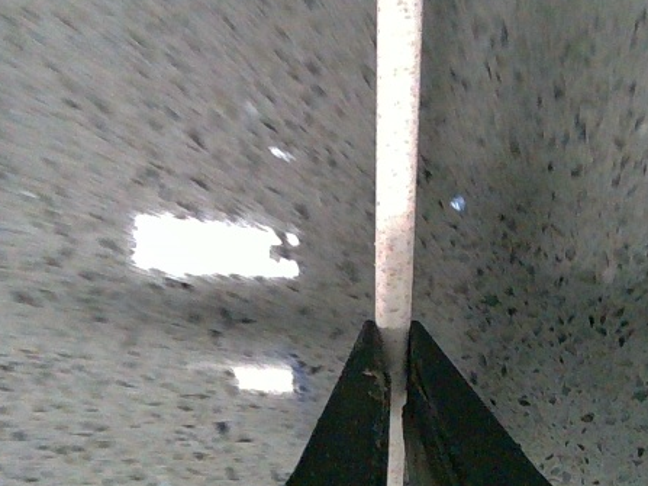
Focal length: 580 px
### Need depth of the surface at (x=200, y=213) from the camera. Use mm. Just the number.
121

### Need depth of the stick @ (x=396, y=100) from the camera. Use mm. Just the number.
79

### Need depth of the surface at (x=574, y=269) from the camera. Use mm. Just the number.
117

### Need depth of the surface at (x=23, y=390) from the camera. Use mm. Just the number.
135

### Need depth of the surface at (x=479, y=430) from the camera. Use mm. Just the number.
75

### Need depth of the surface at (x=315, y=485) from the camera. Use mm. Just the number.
65

